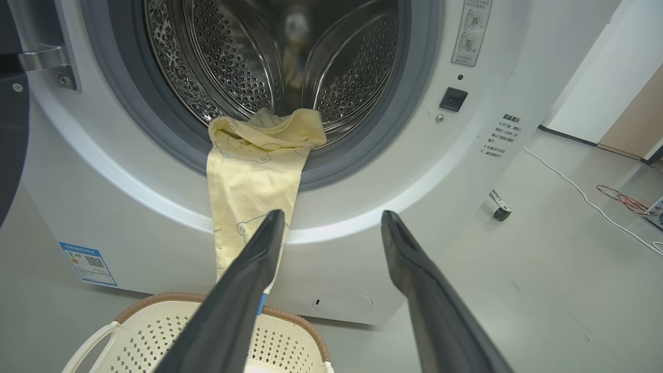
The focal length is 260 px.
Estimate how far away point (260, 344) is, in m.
0.39
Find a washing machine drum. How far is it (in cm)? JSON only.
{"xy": [240, 48], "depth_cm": 54.9}
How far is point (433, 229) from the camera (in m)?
0.35
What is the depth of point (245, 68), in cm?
57.5
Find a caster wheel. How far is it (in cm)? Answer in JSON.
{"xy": [500, 214], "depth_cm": 95.2}
